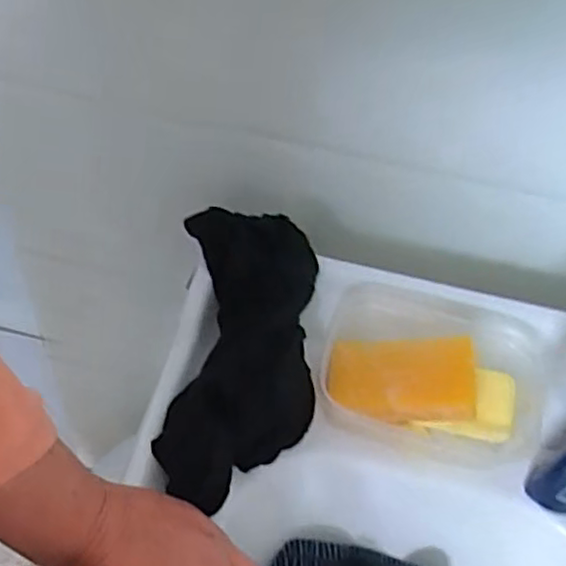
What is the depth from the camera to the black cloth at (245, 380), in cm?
51.0
